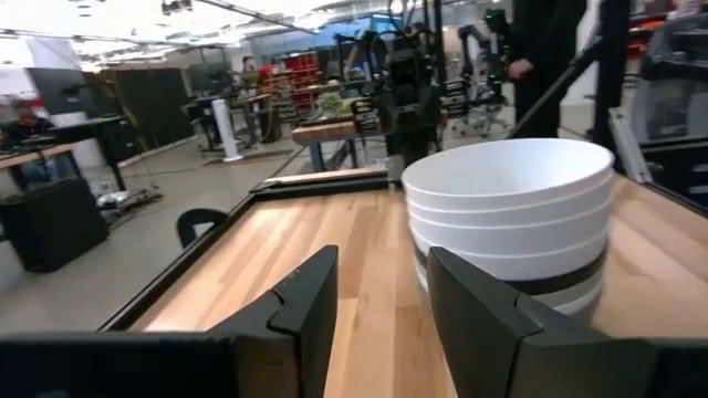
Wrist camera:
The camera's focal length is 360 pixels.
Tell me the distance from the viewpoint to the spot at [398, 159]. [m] 0.791 m
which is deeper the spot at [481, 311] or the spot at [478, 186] the spot at [478, 186]
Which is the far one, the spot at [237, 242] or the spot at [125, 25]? the spot at [125, 25]
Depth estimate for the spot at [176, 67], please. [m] 4.894 m
